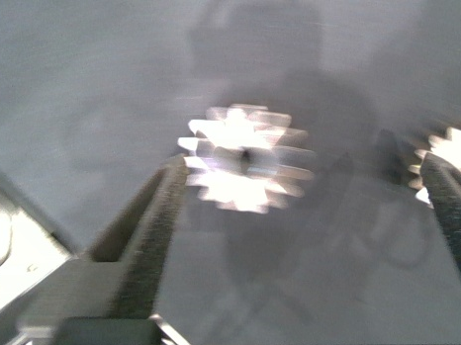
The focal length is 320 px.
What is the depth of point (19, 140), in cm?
16.8
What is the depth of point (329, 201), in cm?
17.9
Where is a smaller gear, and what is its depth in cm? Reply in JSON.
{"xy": [240, 159], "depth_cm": 14.4}
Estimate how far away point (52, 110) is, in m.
0.162
